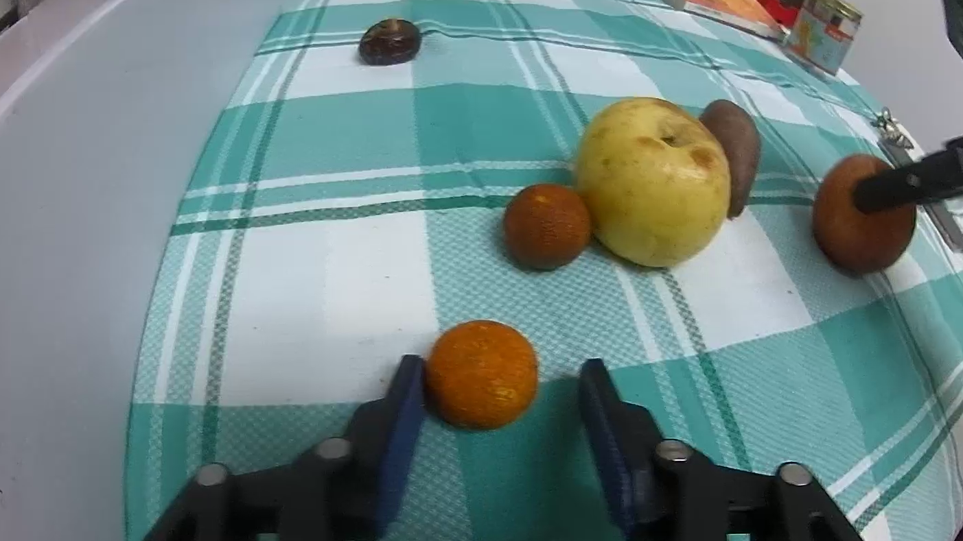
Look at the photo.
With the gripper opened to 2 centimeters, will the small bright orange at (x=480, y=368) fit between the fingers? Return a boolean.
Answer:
false
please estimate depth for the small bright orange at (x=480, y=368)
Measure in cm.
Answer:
10.8
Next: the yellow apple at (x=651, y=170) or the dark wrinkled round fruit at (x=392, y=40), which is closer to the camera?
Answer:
yellow apple
